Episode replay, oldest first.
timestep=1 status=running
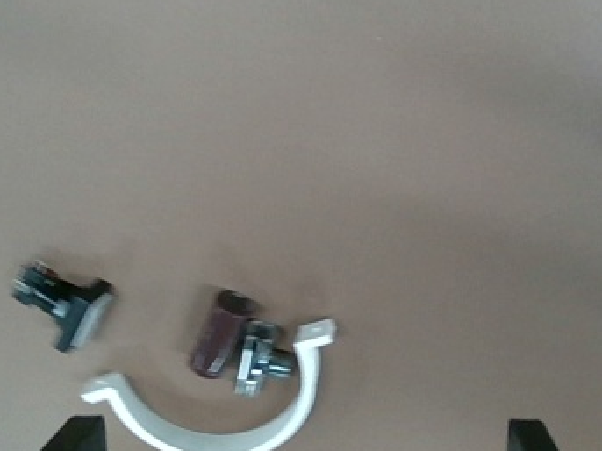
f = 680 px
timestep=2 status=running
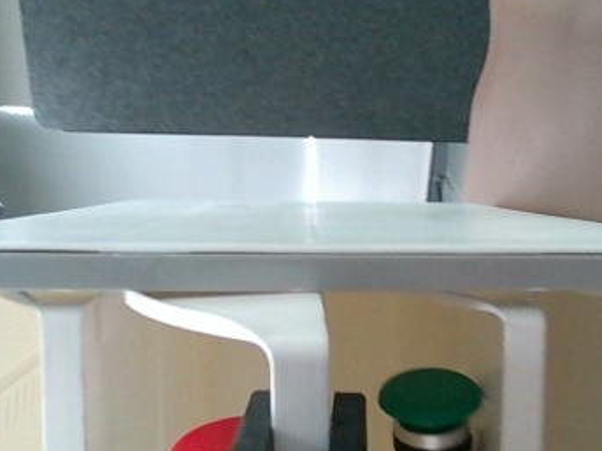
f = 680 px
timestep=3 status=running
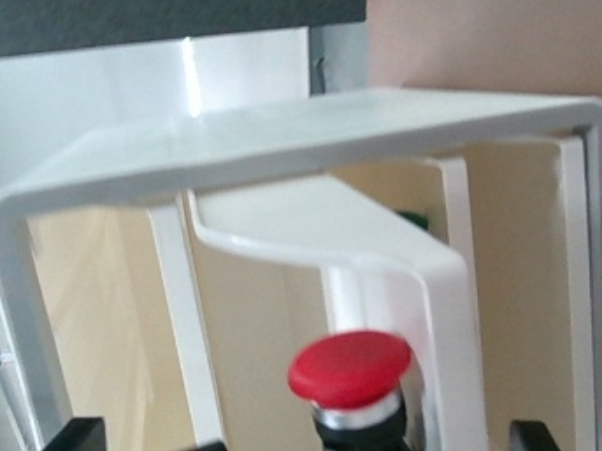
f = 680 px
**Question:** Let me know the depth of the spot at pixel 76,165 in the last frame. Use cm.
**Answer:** Maybe 33.9 cm.

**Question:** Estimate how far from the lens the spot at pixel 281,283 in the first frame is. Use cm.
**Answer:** 50.4 cm or so.

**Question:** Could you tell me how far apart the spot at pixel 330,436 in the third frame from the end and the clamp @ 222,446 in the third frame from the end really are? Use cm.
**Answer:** Around 8.7 cm.

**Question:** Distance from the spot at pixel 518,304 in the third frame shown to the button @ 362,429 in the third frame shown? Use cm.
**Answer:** About 23.2 cm, straight-line.

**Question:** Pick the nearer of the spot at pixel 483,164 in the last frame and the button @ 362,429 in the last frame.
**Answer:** Should be the button @ 362,429 in the last frame.

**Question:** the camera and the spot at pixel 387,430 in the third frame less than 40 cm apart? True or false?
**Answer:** true

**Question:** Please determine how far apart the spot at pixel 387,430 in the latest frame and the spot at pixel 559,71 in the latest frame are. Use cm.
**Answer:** It's about 25.2 cm.

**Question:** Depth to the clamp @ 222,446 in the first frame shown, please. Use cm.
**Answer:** 55.1 cm.

